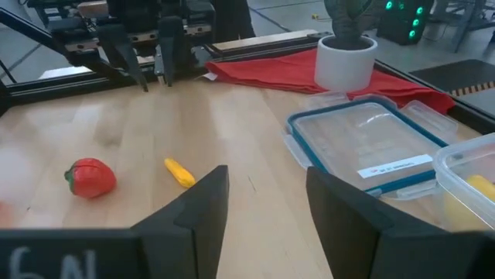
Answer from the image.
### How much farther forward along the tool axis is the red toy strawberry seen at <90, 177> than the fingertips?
The approach depth from the fingertips to the red toy strawberry seen at <90, 177> is about 14.9 cm.

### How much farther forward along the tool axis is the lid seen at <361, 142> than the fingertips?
The approach depth from the fingertips to the lid seen at <361, 142> is about 21.3 cm.

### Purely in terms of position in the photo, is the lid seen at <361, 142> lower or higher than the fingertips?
In the photo, the lid seen at <361, 142> appears higher than the fingertips.

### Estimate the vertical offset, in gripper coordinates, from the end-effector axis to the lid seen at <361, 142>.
In the gripper's frame, the vertical correction needed to align with the lid seen at <361, 142> is 6.5 cm down.

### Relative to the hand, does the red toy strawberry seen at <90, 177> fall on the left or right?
Relative to the end effector, the red toy strawberry seen at <90, 177> falls on the left.

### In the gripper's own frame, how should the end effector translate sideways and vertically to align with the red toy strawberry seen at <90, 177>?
The sideways and vertical offset from the gripper's axis to the red toy strawberry seen at <90, 177> is 18.5 cm to the left and 8.1 cm down.

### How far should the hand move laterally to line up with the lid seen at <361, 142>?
For the fingers to line up with the lid seen at <361, 142>, the hand should shift 14.0 cm to the right.

